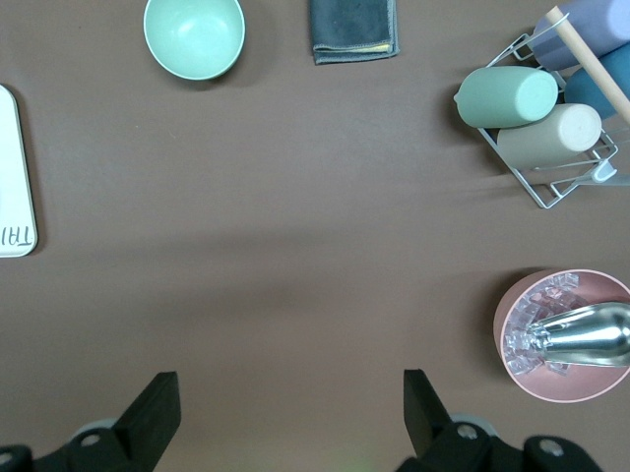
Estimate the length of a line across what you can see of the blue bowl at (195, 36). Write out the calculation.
Physical size ≈ 13.1 cm
Edges: (146, 40), (243, 40)
Size in the image = 243 - 146 = 97 px
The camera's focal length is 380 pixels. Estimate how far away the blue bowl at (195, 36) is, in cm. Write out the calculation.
Depth = focal length · physical size / size in the image = 380 · 13.1 / 97 = 51.3 cm
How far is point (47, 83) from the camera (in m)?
0.57
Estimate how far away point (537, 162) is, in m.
0.47
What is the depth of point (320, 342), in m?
0.62
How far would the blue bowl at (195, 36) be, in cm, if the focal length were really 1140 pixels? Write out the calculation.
Depth = focal length · physical size / size in the image = 1140 · 13.1 / 97 = 154.0 cm
